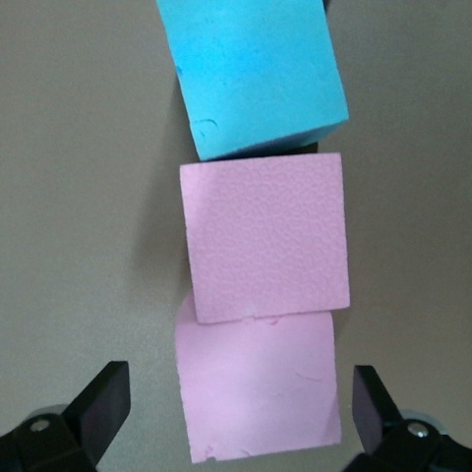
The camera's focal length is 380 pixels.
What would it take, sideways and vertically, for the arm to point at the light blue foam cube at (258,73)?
right 0.008 metres and up 0.125 metres

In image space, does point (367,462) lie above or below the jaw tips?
below

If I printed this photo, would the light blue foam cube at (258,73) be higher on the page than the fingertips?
yes

